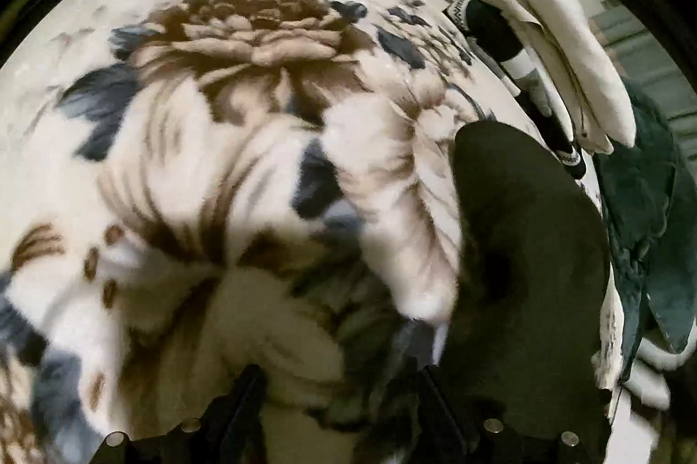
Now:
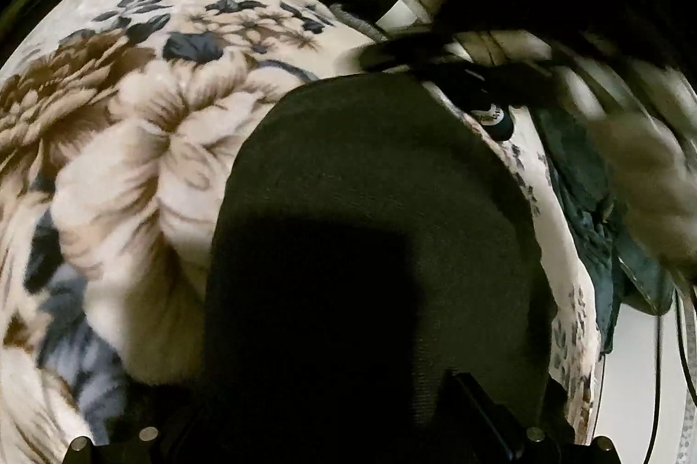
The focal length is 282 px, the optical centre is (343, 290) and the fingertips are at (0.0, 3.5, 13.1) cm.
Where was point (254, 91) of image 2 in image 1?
[452, 108]
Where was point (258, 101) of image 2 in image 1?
[455, 117]
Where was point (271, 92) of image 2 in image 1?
[461, 112]
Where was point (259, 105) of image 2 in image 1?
[456, 120]
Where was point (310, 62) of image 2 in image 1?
[474, 94]
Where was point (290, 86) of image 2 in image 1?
[470, 112]
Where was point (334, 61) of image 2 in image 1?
[486, 97]
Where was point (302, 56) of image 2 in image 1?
[468, 86]
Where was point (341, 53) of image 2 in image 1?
[489, 91]
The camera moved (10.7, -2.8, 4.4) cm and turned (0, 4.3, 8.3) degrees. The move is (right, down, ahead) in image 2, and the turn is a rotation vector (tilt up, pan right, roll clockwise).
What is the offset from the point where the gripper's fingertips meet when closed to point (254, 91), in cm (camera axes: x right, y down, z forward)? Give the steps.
In image 1: (452, 108)
Lens distortion: too large to triangulate
Depth by eye ≈ 13.7 cm
Right of the camera ≈ -5.6 cm
Down from the camera ≈ -12.4 cm
Offset = (right, down, depth) - fingertips = (-5.6, -12.4, 13.7) - (0.0, 3.5, 13.1) = (-5.6, -15.9, 0.6) cm
Would the fingertips close on that exact spot? no
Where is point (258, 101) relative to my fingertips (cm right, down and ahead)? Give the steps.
In image 1: (455, 117)
Lens distortion: too large to triangulate
Depth by eye ≈ 13.9 cm
Right of the camera ≈ -5.3 cm
Down from the camera ≈ -11.6 cm
Offset = (right, down, depth) - fingertips = (-5.3, -11.6, 13.9) - (0.0, 3.5, 13.1) = (-5.3, -15.1, 0.8) cm
Would the fingertips close on that exact spot? no
